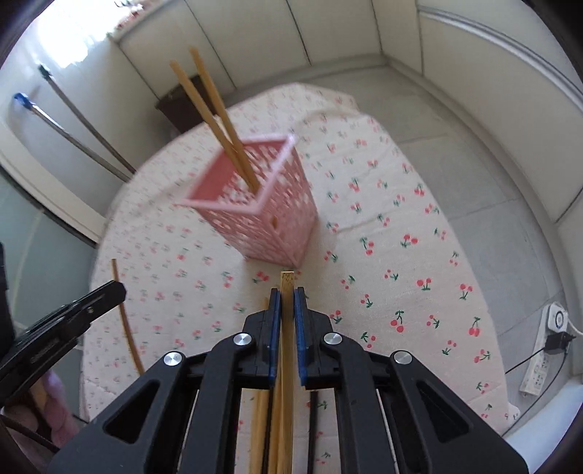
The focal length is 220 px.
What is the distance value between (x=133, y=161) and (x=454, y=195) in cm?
110.2

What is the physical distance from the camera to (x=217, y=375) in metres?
0.054

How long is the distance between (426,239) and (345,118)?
231 mm

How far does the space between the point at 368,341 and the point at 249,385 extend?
0.138 metres

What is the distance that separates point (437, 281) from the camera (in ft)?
0.546

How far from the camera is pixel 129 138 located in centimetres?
69.4

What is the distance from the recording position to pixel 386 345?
0.523ft

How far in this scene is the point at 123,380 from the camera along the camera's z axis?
216 mm

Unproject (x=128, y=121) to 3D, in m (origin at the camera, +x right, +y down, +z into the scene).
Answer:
(-0.684, -0.514, 0.682)

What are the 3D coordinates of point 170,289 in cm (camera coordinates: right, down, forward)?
(-15.2, 6.3, 26.0)

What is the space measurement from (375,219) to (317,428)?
0.207 meters

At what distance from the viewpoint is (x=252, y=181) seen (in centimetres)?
18.9

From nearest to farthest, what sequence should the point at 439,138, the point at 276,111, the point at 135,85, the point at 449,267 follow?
the point at 449,267, the point at 276,111, the point at 439,138, the point at 135,85

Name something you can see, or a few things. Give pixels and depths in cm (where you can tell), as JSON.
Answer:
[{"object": "white power strip", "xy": [543, 361]}, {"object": "wooden chopstick", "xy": [287, 365], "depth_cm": 12.0}]

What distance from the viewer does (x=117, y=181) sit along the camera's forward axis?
62.0cm

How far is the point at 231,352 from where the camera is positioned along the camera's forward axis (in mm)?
66

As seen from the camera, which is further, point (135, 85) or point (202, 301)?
point (135, 85)
